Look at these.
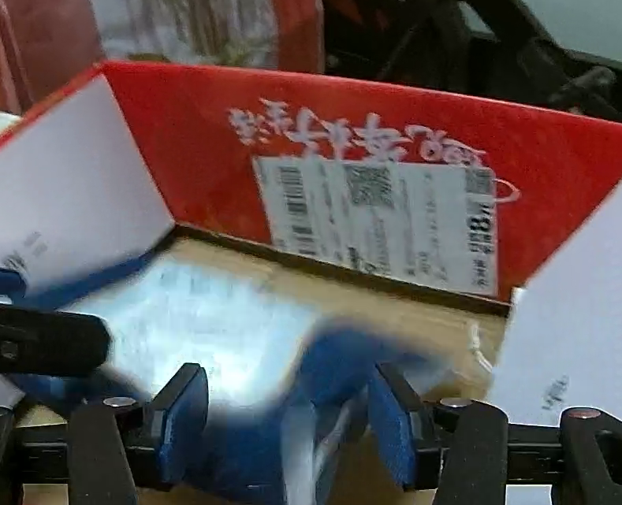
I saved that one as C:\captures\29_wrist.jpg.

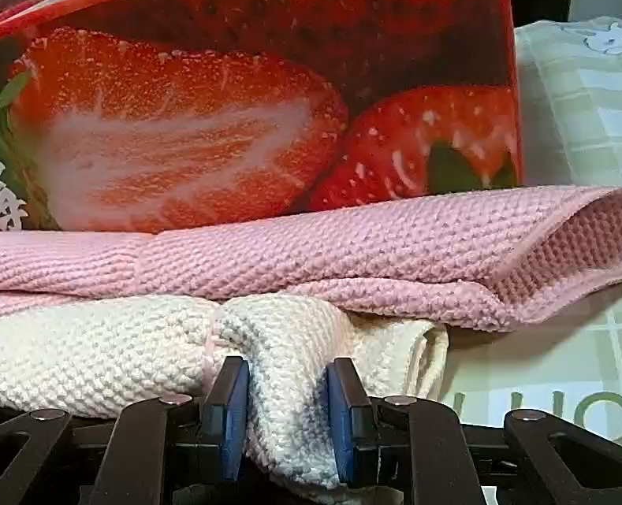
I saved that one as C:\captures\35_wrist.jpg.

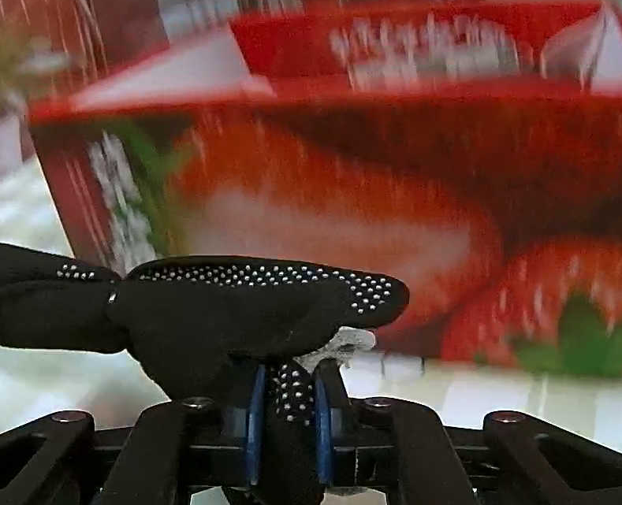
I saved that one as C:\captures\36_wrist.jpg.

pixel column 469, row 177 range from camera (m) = 0.21
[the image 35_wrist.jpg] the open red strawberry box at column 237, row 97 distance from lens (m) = 0.21
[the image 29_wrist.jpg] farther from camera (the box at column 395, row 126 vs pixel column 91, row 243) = pixel column 91, row 243
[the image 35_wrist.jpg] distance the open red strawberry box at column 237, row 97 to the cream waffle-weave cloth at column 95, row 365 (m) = 0.11
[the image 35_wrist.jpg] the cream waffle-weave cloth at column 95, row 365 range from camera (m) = 0.15
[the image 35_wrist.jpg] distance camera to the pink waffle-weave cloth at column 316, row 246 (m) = 0.20
